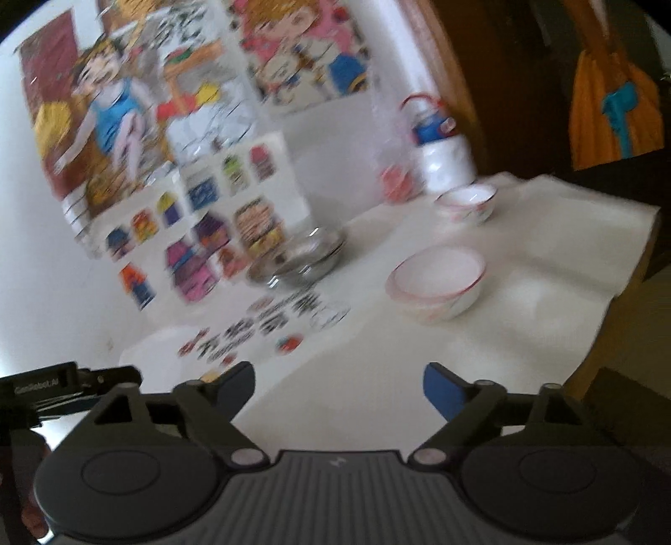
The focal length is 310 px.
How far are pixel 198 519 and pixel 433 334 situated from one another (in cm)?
24.6

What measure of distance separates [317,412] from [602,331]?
23.7cm

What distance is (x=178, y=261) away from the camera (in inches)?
18.89

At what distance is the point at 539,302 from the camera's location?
9.04 inches

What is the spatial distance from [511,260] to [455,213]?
4.33 inches

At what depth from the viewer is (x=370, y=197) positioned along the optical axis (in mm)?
607

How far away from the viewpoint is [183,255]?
0.481m

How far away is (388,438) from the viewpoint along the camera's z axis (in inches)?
7.50

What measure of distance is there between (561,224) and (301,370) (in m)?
0.353

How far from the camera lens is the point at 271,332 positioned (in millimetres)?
359

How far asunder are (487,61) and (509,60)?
0.092 meters

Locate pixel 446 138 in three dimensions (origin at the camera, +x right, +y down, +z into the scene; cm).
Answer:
(19.0, -27.0, 47.8)

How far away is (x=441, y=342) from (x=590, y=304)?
0.136 metres

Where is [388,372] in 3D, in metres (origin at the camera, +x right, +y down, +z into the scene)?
(0.039, 0.065, 0.242)

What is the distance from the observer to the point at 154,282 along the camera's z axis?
1.542 ft

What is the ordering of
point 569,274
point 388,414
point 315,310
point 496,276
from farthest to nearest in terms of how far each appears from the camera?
point 315,310 > point 496,276 > point 569,274 > point 388,414

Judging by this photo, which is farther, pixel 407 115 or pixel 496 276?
pixel 407 115

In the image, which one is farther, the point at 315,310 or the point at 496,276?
the point at 315,310

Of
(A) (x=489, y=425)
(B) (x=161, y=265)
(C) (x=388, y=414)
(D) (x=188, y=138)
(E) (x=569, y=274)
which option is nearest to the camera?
(A) (x=489, y=425)

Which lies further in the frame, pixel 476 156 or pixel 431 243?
pixel 476 156

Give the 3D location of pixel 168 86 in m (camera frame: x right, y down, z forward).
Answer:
(-0.282, -0.340, 0.375)

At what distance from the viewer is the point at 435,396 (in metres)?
0.116

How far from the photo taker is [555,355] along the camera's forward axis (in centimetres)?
18.2
